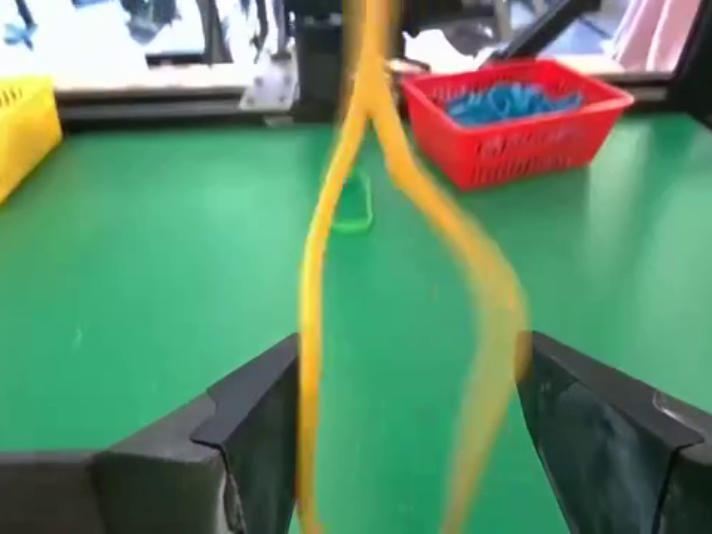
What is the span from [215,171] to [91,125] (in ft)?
0.524

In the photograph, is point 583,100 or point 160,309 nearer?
point 160,309

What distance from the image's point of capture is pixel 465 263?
0.305 m

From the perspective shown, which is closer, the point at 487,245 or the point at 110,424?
the point at 110,424

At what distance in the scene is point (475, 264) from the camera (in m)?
0.305

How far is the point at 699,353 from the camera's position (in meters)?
0.245

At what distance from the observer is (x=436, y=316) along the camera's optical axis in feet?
0.892

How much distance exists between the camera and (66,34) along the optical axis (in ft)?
10.883

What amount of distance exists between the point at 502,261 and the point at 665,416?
24.8cm

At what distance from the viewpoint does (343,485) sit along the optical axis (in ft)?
0.657

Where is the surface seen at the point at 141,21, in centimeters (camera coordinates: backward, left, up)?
(-328.4, 144.5, 165.9)

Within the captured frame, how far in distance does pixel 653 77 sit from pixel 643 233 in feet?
0.798

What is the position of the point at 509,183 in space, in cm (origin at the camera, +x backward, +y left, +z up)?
(-37.6, -12.1, 6.6)

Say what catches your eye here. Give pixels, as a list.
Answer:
- yellow rubber band (389,223)

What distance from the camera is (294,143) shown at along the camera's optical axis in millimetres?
440

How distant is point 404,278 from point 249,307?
0.094 meters

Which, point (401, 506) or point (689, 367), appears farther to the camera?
point (689, 367)

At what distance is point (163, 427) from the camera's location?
6.5cm
